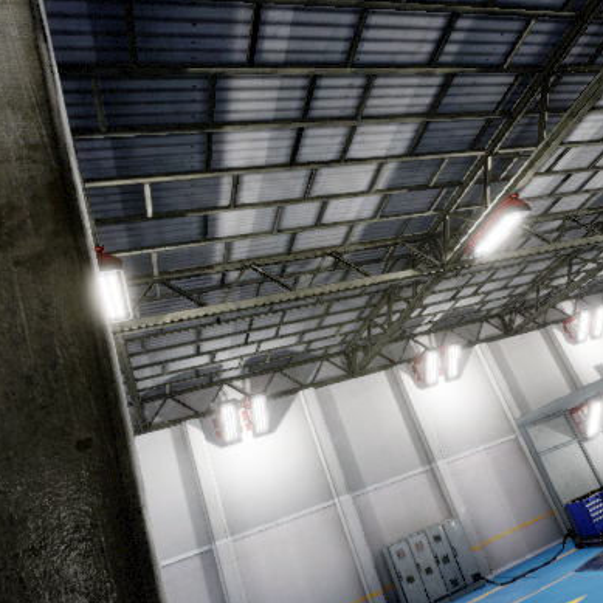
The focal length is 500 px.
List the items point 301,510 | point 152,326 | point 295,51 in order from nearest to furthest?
point 295,51
point 152,326
point 301,510

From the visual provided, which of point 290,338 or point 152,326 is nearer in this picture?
point 152,326

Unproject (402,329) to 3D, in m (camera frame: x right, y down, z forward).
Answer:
(3.93, 1.13, 18.86)

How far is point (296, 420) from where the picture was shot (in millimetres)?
17271

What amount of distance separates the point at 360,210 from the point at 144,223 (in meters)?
4.37

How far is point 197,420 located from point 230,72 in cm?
1213

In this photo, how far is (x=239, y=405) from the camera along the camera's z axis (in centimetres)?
1714

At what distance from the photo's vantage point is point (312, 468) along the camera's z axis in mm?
16548

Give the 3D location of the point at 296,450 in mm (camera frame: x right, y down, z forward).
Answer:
(-120, 5150, 16770)

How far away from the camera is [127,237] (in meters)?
9.19

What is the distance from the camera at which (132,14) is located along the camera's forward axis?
5.78 metres

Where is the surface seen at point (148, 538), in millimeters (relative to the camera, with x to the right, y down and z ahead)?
(-405, 635, 1317)

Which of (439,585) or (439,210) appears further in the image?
(439,585)

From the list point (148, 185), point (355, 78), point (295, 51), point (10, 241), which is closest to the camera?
point (10, 241)

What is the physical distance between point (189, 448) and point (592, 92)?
46.3 feet

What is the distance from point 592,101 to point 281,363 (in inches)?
503

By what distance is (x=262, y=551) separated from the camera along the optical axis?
15.0m

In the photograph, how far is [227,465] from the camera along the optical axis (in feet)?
52.8

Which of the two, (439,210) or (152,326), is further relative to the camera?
(439,210)

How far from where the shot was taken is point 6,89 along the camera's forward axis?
189 centimetres

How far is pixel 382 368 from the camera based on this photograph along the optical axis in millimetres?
18940

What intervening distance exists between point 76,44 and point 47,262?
5437 mm

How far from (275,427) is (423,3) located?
1347 cm
